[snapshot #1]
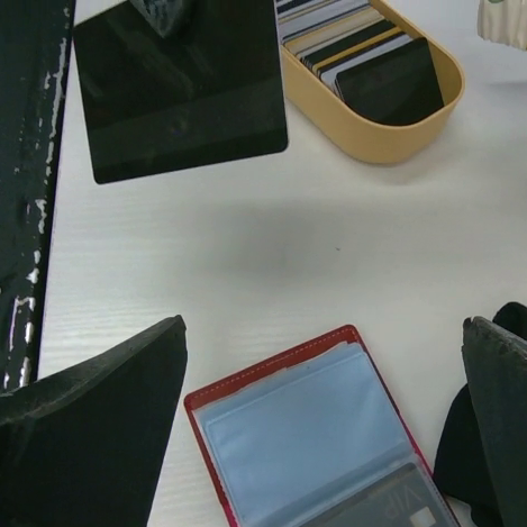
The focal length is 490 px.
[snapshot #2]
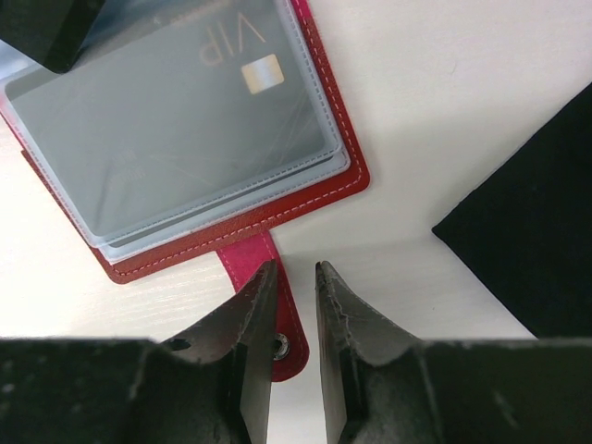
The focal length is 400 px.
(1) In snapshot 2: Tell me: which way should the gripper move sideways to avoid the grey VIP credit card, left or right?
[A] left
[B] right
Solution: B
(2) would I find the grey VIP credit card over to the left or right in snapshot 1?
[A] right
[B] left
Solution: A
